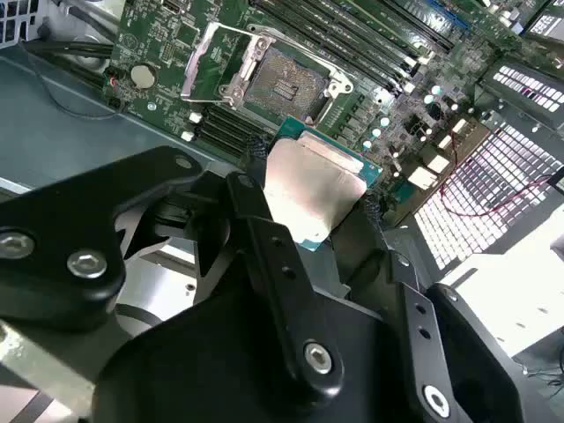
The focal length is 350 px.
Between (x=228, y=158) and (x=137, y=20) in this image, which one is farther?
(x=228, y=158)

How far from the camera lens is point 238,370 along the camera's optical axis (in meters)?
0.060

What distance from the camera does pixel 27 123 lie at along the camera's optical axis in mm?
249

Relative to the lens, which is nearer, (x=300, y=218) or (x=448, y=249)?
(x=300, y=218)

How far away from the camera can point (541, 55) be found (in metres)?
0.223

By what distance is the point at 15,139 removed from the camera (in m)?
0.232

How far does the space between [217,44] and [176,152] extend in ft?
0.722

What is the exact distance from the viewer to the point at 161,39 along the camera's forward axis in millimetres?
287

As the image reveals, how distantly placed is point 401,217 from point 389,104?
111 millimetres

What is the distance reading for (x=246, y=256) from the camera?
84 millimetres

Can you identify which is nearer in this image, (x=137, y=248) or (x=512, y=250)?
(x=137, y=248)

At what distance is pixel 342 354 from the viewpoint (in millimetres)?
73

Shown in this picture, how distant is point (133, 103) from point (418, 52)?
252mm

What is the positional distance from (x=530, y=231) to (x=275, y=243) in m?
0.207

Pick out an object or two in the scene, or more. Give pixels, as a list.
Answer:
- socket cover [196, 61]

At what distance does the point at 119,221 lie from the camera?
0.256ft

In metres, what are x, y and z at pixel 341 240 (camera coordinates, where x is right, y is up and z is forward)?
(0.026, -0.013, 0.151)

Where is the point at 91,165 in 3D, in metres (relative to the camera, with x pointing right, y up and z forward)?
(-0.137, 0.032, 0.251)
